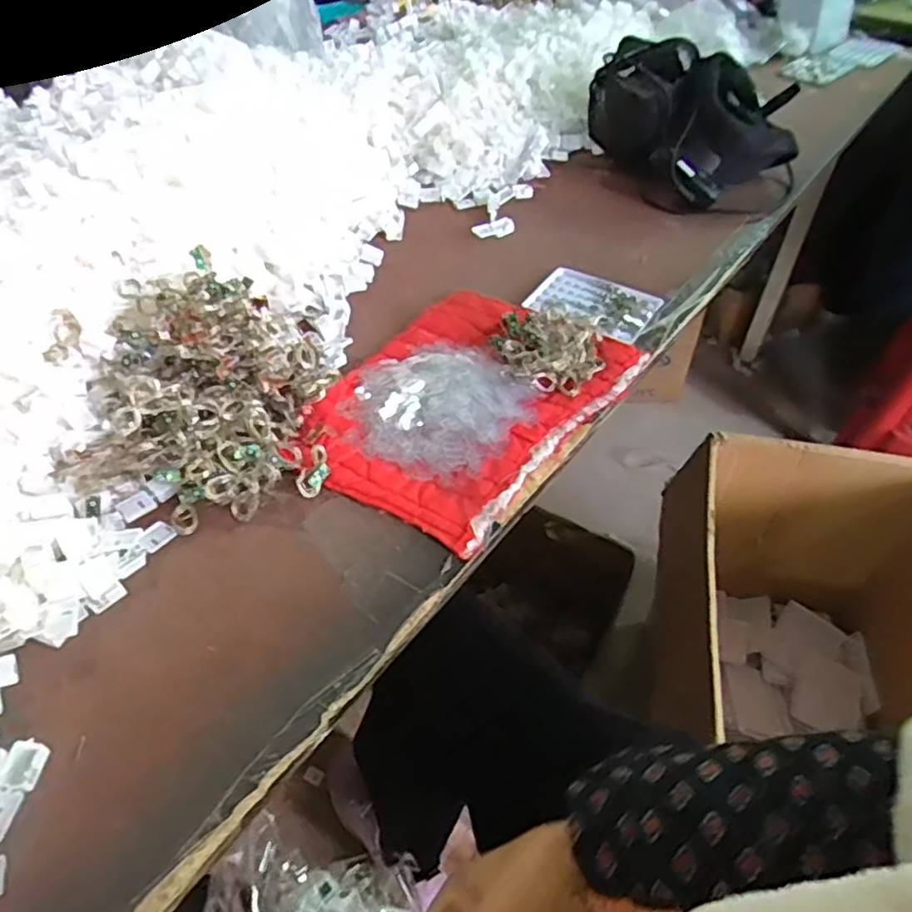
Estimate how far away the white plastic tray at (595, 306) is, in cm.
72.9
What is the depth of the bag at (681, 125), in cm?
94.3
